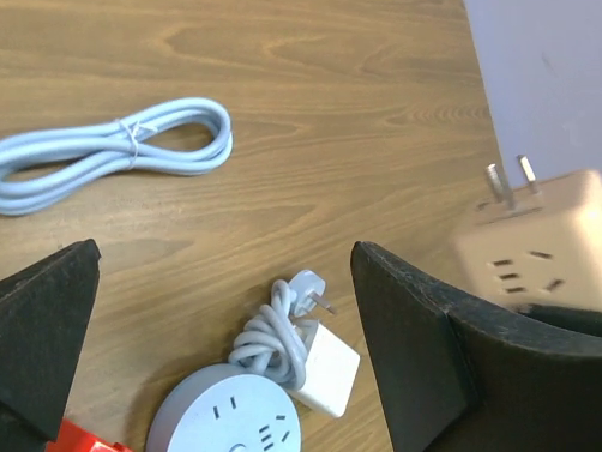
Query: If a curtain were drawn across the photo starting from the left edge, would the tan plug be hidden before the centre is?
Result: no
Query: Would cropping away the left half of this picture keep the tan plug in view?
Result: yes
